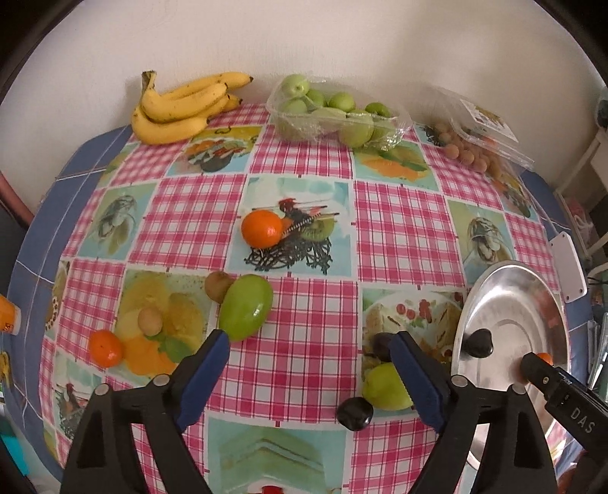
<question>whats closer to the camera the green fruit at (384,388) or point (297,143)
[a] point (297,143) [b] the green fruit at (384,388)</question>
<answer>b</answer>
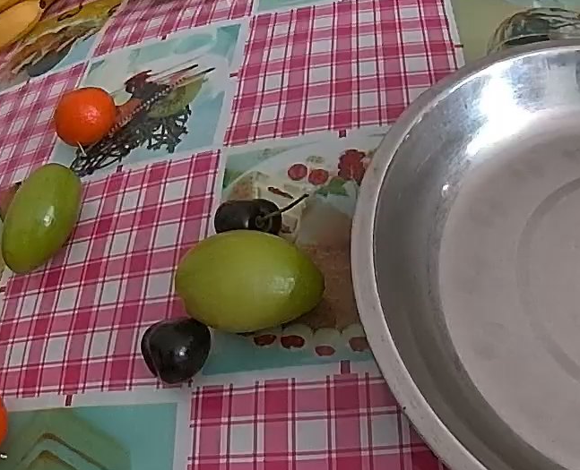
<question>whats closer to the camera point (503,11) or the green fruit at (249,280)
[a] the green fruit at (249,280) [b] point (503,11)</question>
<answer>a</answer>
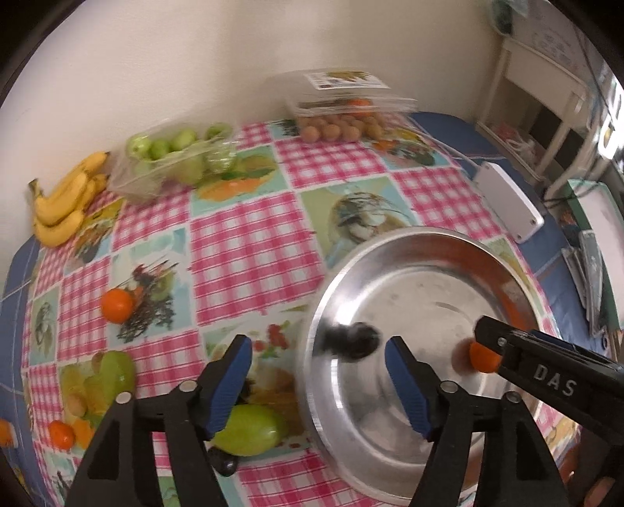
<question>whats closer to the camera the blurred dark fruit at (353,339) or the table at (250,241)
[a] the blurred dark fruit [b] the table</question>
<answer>a</answer>
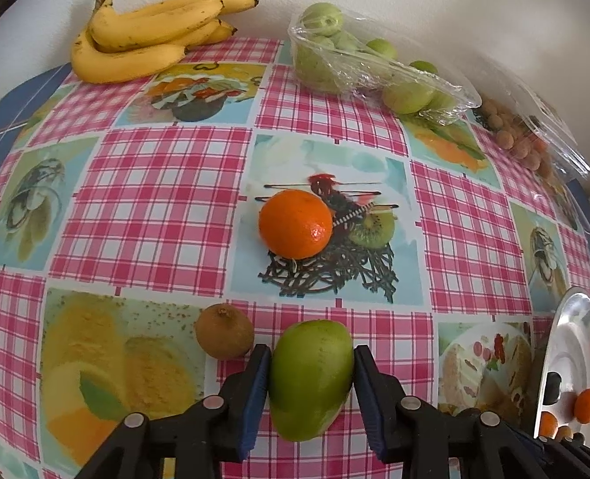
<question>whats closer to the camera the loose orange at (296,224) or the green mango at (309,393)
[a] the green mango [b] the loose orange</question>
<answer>a</answer>
